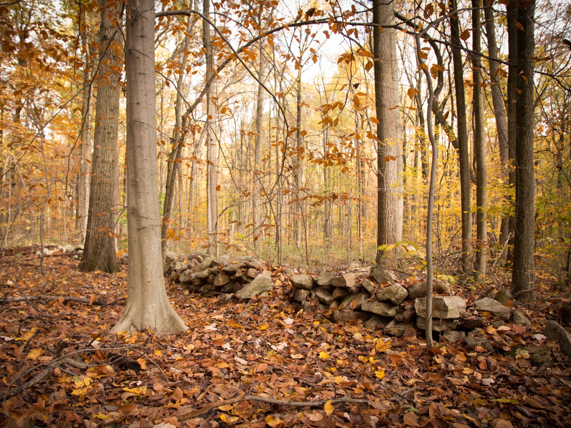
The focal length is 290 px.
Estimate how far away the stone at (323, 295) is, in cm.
421.9
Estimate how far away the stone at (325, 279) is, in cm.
428.1
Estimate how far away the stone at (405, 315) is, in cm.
339.3
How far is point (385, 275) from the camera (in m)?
3.84
